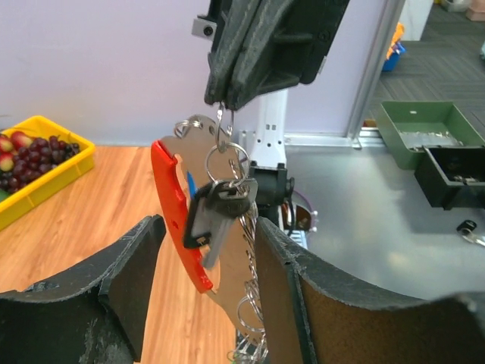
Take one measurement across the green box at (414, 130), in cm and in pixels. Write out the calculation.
True size ≈ 21.4 cm
Endpoints: (384, 140), (462, 115)
Size in the image = √((462 - 384)² + (140 - 115)²) = 82 px
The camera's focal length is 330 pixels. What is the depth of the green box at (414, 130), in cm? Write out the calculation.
Depth = focal length · true size / size in the image = 330 · 21.4 / 82 = 86.1 cm
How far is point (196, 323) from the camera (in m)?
0.520
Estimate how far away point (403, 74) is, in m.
2.943
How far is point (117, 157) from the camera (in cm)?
83.3
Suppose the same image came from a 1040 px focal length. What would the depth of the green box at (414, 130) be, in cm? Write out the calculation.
Depth = focal length · true size / size in the image = 1040 · 21.4 / 82 = 271.4 cm
